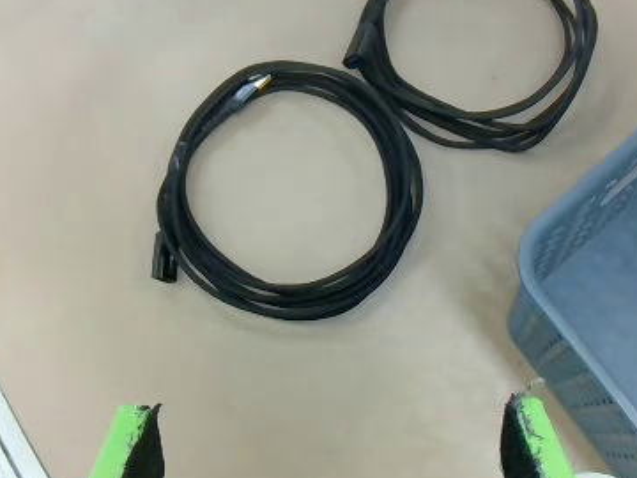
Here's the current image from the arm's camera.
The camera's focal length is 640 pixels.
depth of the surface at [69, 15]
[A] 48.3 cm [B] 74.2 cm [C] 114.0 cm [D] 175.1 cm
A
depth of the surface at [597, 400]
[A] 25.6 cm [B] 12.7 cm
A
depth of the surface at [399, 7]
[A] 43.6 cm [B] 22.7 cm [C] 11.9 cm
A
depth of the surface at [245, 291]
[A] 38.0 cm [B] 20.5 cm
A
